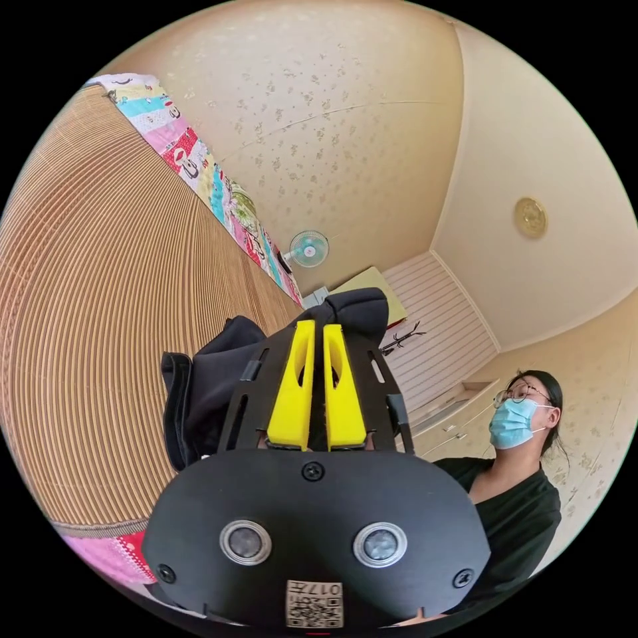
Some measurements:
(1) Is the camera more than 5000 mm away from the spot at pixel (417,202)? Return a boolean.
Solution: false
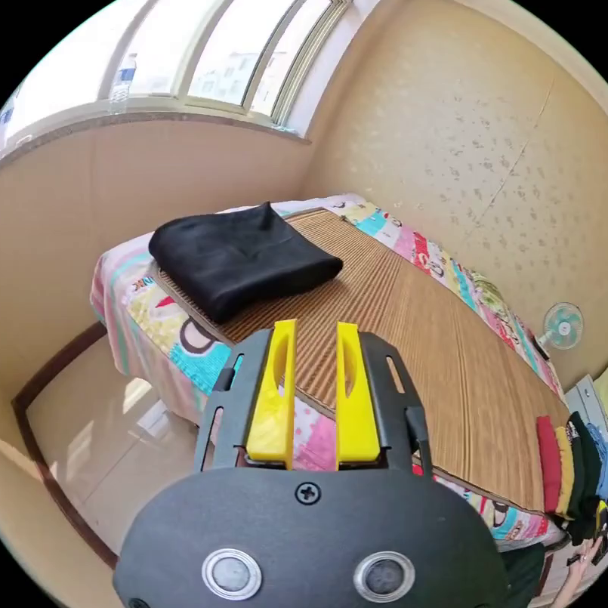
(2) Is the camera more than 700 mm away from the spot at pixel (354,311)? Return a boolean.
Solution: false
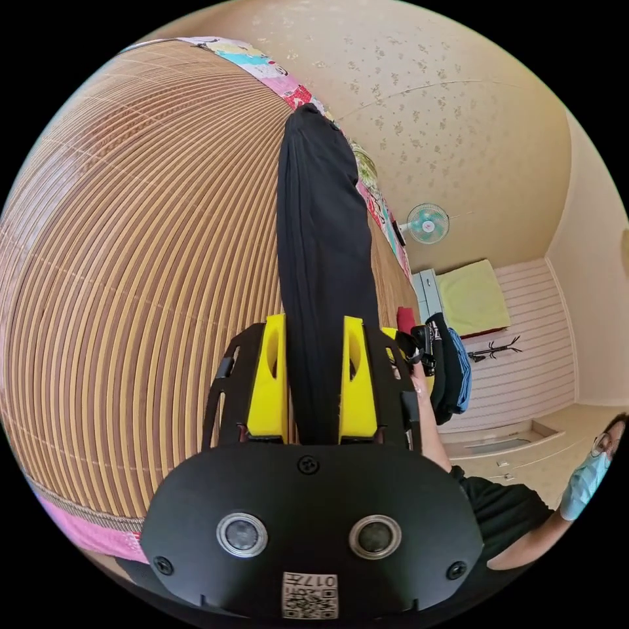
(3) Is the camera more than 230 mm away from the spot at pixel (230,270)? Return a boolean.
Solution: false
